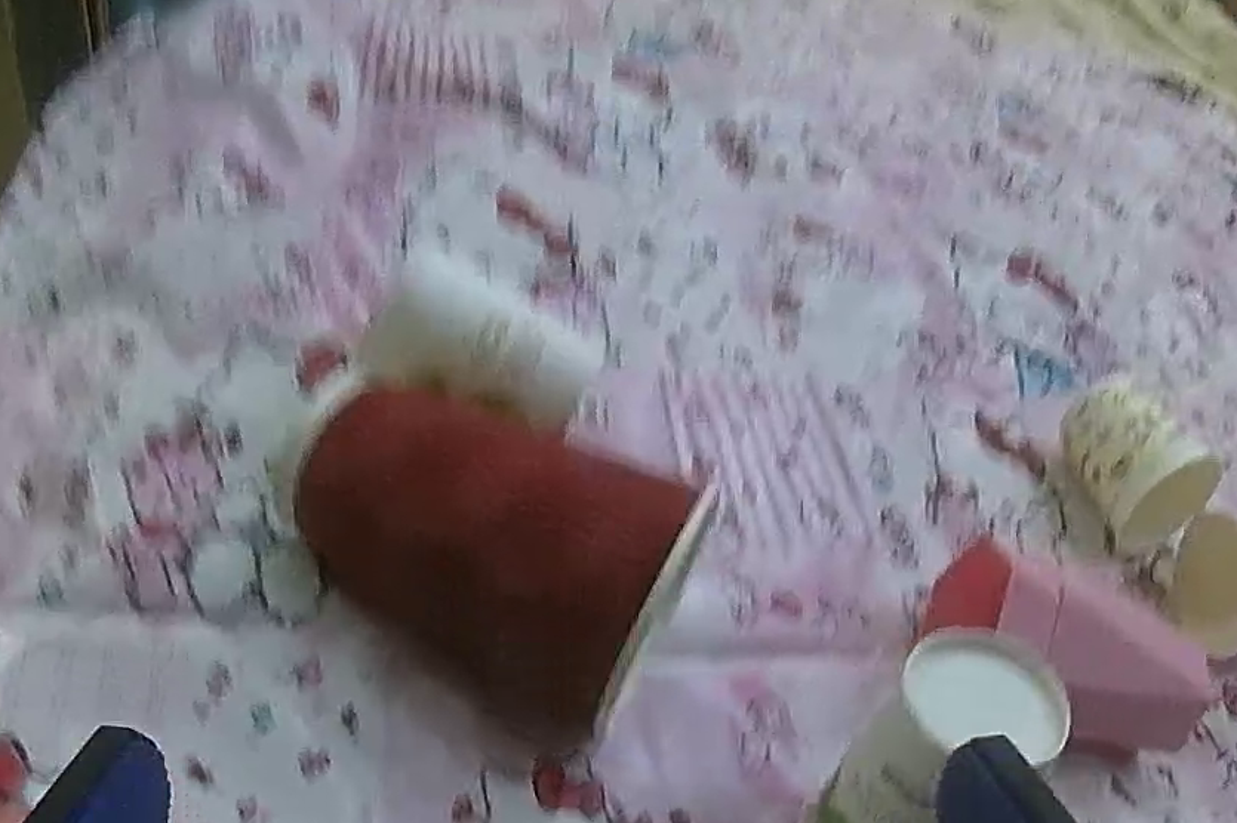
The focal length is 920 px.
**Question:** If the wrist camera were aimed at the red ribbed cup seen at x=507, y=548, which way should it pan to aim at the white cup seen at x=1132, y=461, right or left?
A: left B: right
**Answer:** B

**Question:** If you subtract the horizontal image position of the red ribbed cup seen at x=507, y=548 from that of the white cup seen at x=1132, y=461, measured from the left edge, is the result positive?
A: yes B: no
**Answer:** A

